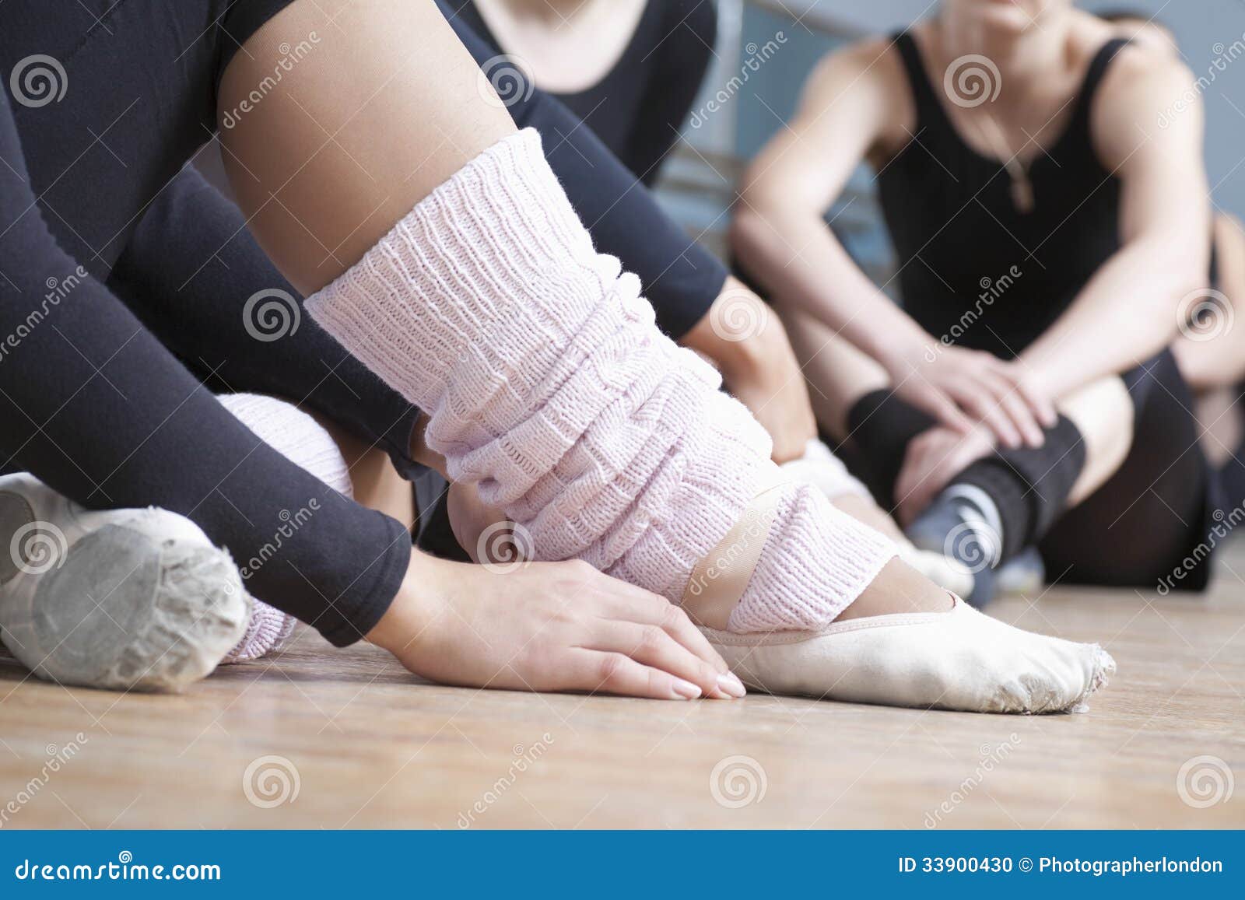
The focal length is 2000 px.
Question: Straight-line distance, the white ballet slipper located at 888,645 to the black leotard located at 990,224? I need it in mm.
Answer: 1247 millimetres

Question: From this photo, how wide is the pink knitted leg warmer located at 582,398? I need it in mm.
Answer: 123 millimetres

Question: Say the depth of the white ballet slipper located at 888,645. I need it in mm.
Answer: 993 millimetres

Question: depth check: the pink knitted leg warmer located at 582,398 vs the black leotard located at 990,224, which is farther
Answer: The black leotard

